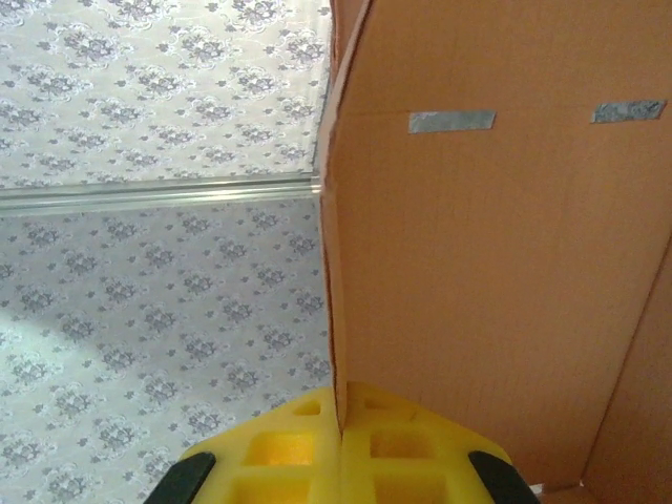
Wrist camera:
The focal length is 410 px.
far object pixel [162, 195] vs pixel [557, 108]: pixel [162, 195]
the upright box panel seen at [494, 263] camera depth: 11 cm
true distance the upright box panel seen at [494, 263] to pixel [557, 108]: 4 cm
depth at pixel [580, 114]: 10 cm
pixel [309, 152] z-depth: 75 cm
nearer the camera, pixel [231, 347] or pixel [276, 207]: pixel [231, 347]
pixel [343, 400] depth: 8 cm
